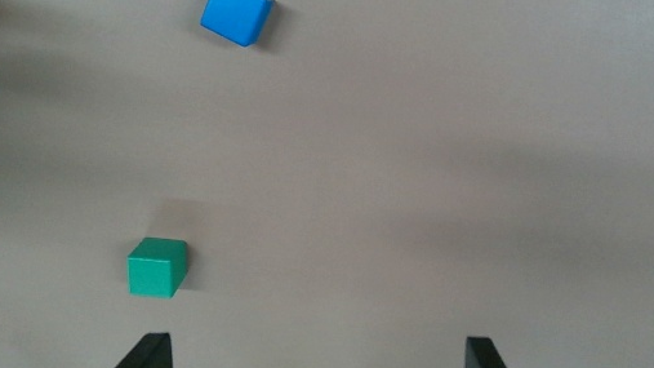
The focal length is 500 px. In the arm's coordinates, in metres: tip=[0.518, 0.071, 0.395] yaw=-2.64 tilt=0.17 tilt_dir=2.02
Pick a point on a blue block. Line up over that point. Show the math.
Blue block: pixel (237, 10)
Going straight down, the gripper lands at: (345, 118)
Gap right in the picture ≈ -0.098 m
Gap up in the picture ≈ 0.115 m
Picture right, in the arm's axes = (cos(yaw), sin(yaw)) = (cos(-2.64), sin(-2.64)) = (-0.877, -0.481)
Picture up, in the arm's axes = (-sin(yaw), cos(yaw)) = (0.481, -0.877)
Move = gap right × picture right + gap up × picture up = -0.098 × (-0.877, -0.481) + 0.115 × (0.481, -0.877) = (0.141, -0.054) m
New position = tip + move = (0.518, 0.071) + (0.141, -0.054) = (0.659, 0.017) m
Length of the move = √(0.141² + (-0.054)²) = 0.151 m
Lined up to begin with (within 0.02 m)? 0.151 ≥ 0.02, so no
